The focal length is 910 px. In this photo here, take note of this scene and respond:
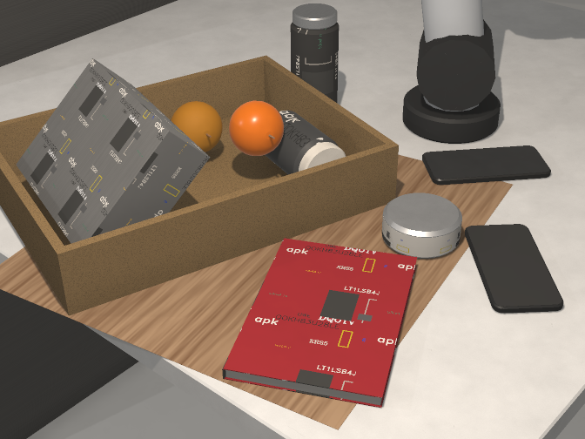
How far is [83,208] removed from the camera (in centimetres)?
92.7

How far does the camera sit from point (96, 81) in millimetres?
1012

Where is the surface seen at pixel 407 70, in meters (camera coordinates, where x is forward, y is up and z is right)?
(1.374, 0.226, 0.174)

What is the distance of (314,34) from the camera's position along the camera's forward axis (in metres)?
1.15

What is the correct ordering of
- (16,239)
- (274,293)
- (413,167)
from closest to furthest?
(274,293) < (16,239) < (413,167)

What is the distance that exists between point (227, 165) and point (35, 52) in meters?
0.49

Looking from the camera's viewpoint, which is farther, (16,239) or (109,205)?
(16,239)

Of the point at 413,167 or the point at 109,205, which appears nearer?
the point at 109,205

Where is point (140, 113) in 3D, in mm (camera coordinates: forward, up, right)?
(931, 109, -157)

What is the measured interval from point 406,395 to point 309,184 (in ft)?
0.91

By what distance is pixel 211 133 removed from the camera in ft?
3.61

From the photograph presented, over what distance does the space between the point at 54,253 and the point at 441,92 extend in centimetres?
54.2

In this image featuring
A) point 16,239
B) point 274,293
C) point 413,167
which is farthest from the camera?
point 413,167

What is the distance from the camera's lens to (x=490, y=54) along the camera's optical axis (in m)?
1.13

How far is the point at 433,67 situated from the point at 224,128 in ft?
0.94

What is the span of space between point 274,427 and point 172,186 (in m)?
0.28

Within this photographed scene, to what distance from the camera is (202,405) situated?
181.7 cm

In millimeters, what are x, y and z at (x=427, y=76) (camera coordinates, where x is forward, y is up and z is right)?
(1142, 180, 170)

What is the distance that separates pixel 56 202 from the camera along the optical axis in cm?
96.4

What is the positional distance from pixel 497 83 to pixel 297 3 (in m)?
0.45

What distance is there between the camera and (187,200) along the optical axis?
1064 mm

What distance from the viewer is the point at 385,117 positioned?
4.085ft
